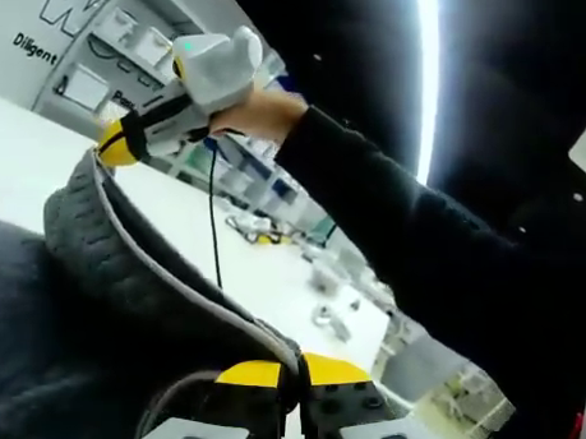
Between point [485, 125] and point [258, 95], which is at greater depth?
Point [485, 125]
In this picture, how far from the camera is point [430, 87]?
2.05 metres
Camera-to-point [400, 135] range?
3.82 metres
